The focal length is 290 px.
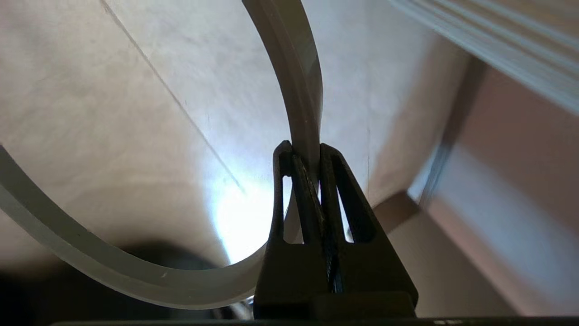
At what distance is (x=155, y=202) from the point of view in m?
0.51

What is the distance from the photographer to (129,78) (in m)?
0.34

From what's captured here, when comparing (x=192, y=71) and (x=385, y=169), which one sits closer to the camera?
(x=192, y=71)

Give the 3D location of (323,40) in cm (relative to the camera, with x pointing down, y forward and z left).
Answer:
(-18.8, 43.7, -4.9)

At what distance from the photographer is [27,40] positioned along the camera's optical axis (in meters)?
0.27

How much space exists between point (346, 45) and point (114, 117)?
351mm

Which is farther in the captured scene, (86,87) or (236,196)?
(236,196)

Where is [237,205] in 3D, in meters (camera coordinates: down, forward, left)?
(0.085, 0.632, 0.114)

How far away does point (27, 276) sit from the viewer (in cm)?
47.7

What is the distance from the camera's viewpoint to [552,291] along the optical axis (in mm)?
804

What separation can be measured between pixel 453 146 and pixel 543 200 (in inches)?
9.77

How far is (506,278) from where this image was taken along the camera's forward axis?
0.94m

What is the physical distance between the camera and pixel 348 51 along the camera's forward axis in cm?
47.8

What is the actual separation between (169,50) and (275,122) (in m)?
0.22

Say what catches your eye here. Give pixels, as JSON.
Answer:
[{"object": "ring", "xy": [298, 68]}]

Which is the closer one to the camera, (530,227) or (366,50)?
(366,50)

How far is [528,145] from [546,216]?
0.652 feet

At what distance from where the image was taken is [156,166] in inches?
17.93
